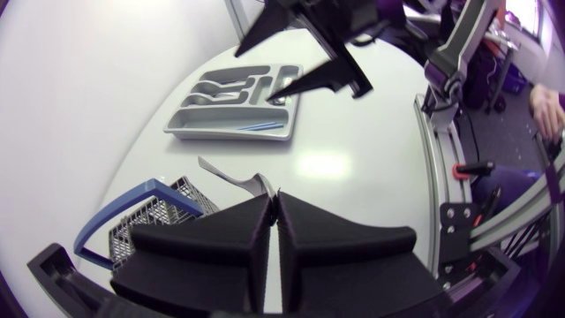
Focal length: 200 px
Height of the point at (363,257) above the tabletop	292 millimetres.
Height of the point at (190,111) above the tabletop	45 millimetres.
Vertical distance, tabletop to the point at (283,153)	0 millimetres.
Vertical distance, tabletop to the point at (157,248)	305 millimetres.
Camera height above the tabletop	341 millimetres.
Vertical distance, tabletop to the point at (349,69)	230 millimetres.
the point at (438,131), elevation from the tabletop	43 millimetres.
